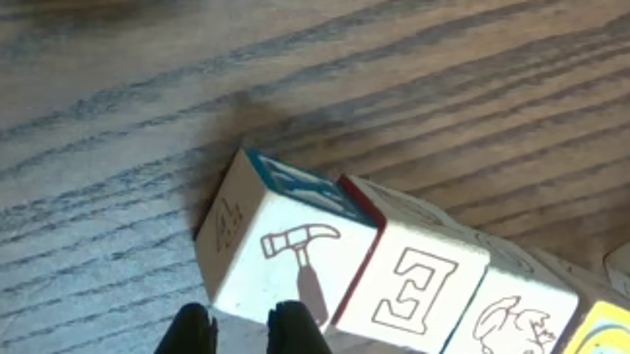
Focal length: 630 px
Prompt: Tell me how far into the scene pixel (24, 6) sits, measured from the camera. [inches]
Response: 5.2 inches.

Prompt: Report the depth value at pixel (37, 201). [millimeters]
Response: 149 millimeters.

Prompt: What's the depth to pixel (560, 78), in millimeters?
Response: 182 millimeters.

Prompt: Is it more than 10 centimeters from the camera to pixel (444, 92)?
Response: Yes.

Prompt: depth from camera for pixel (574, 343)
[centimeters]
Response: 17.8 centimeters.

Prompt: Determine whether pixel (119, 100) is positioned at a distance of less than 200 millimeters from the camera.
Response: Yes.

